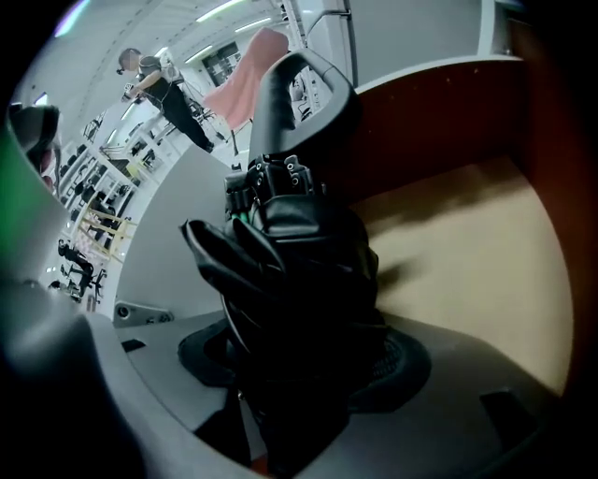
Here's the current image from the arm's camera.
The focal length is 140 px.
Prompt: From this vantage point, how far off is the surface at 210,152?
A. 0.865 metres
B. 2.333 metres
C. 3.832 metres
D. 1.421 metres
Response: D. 1.421 metres

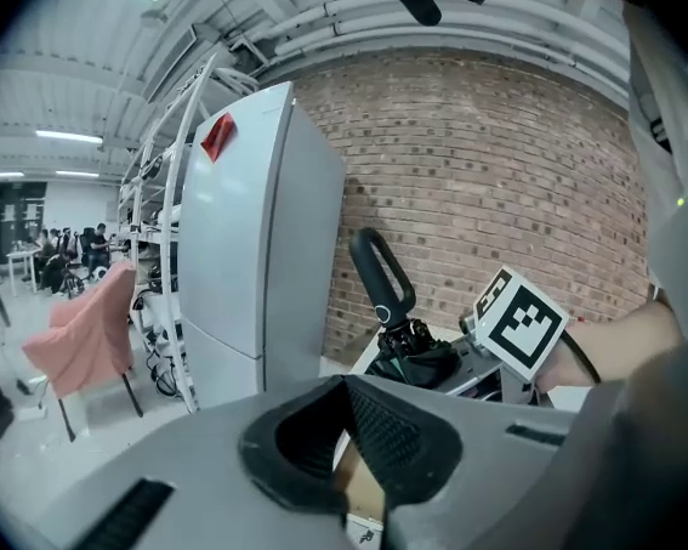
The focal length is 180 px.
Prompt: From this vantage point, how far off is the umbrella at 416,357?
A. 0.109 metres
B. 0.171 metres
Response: B. 0.171 metres

